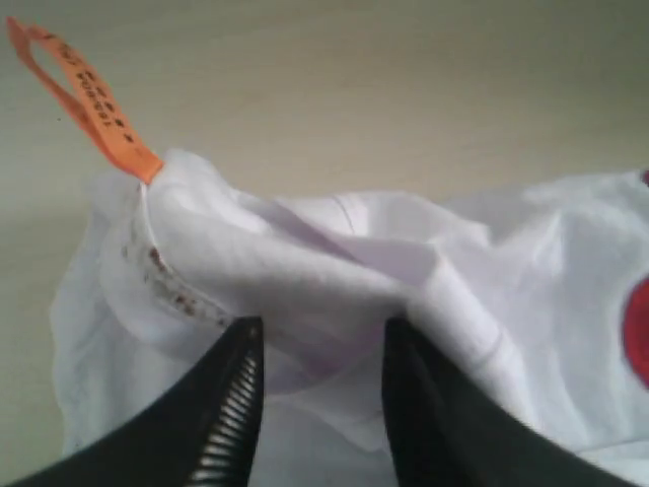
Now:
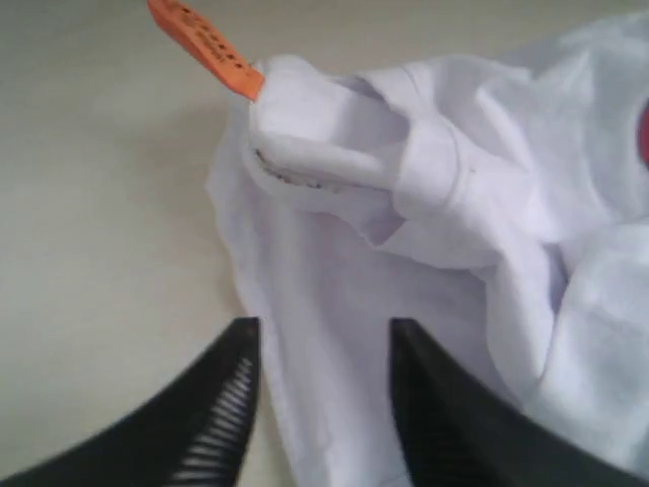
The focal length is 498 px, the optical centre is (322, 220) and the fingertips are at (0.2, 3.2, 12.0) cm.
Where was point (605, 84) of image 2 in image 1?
[580, 260]
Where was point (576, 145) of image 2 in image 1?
[545, 332]
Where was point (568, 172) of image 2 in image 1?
[535, 366]
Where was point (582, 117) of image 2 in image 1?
[552, 298]
